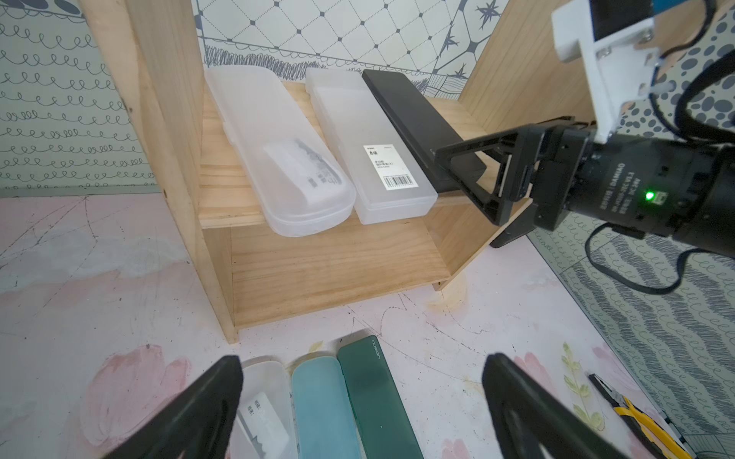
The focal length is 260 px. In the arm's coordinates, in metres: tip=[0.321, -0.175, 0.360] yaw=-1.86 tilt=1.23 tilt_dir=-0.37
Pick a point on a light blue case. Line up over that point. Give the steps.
Light blue case: pixel (325, 419)
Going straight down, the gripper lands at: (305, 447)
Gap right in the image: about 0.023 m
Gap up in the image: about 0.028 m
Image right, in the arm's axes = (cos(yaw), sin(yaw)) = (cos(-1.86), sin(-1.86)) = (-0.285, -0.958)
Image up, in the arm's axes = (-sin(yaw), cos(yaw)) = (0.958, -0.285)
Move = gap right * image right + gap up * image up = 0.023 * (-0.285, -0.958) + 0.028 * (0.958, -0.285) = (0.020, -0.030) m
New position = tip + move = (0.321, -0.175) + (0.020, -0.030) = (0.341, -0.205) m
Distance to move = sqrt(0.020^2 + (-0.030)^2) = 0.036 m
Lined up already (within 0.02 m)? 0.036 >= 0.02, so no
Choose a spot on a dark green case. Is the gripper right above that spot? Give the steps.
Dark green case: pixel (384, 426)
Going straight down, the gripper lands at: (305, 447)
Gap right in the image: about 0.104 m
Gap up in the image: about 0.023 m
Image right, in the arm's axes = (cos(yaw), sin(yaw)) = (cos(-1.86), sin(-1.86)) = (-0.285, -0.958)
Image up, in the arm's axes = (-sin(yaw), cos(yaw)) = (0.958, -0.285)
Move = gap right * image right + gap up * image up = 0.104 * (-0.285, -0.958) + 0.023 * (0.958, -0.285) = (-0.008, -0.106) m
New position = tip + move = (0.321, -0.175) + (-0.008, -0.106) = (0.313, -0.281) m
Distance to move = sqrt((-0.008)^2 + (-0.106)^2) = 0.106 m
Lined up (within 0.02 m)? 0.106 >= 0.02, so no
